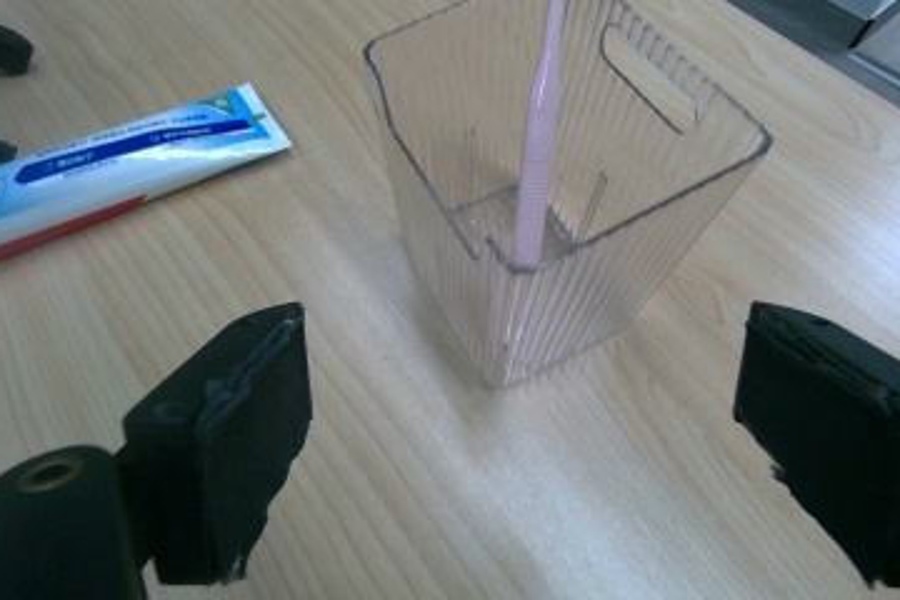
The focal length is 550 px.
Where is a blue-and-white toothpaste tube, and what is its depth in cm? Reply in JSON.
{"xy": [18, 203], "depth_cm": 24.7}
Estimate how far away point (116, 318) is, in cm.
25.0
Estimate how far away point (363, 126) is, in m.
0.318
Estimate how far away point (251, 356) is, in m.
0.079
